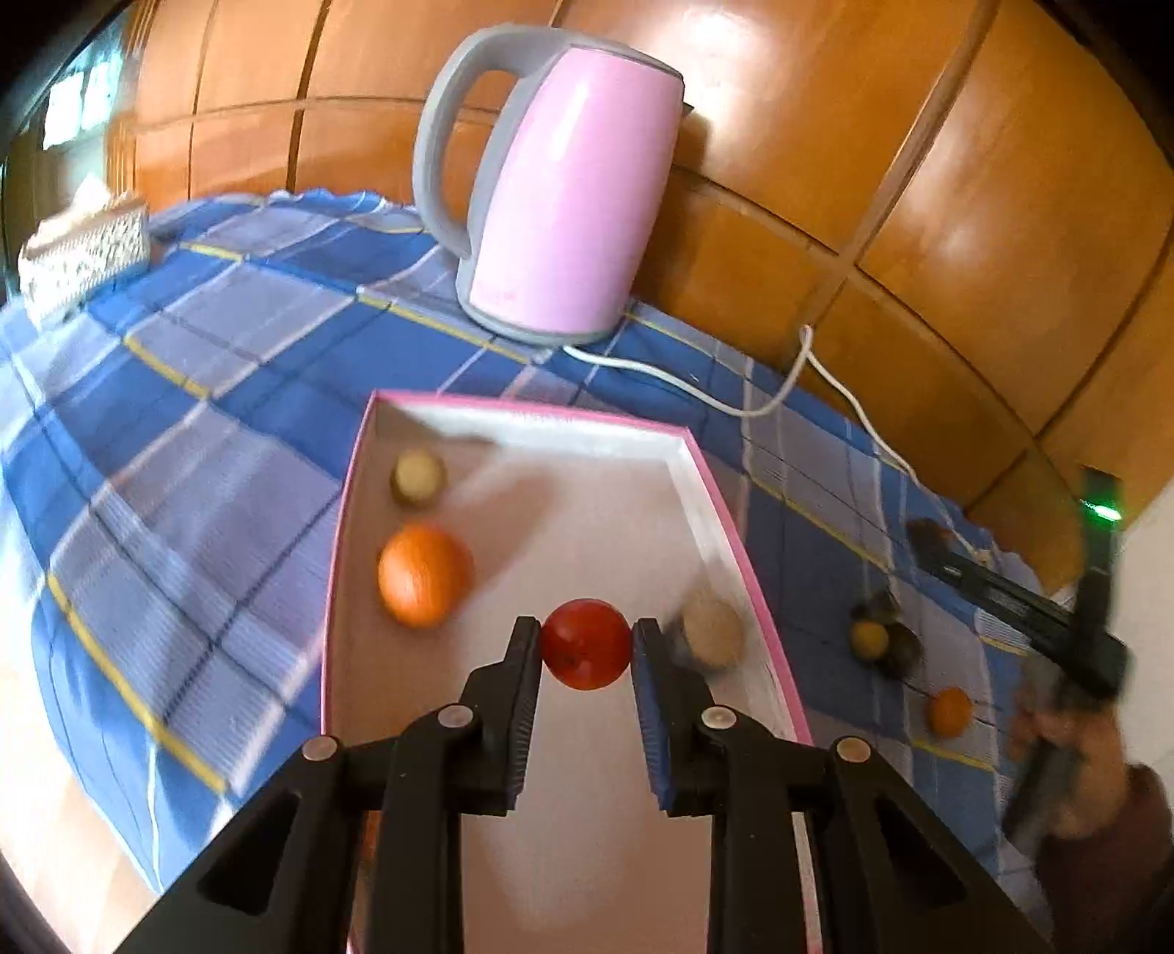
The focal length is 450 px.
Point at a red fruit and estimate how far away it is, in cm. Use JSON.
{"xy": [585, 641], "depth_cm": 11.2}
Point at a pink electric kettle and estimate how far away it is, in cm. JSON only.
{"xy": [569, 187], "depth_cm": 24.0}
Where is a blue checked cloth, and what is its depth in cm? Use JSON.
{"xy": [242, 336], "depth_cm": 24.8}
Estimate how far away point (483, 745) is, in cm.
7.2
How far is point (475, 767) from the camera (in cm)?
6.8
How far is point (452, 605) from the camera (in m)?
0.162
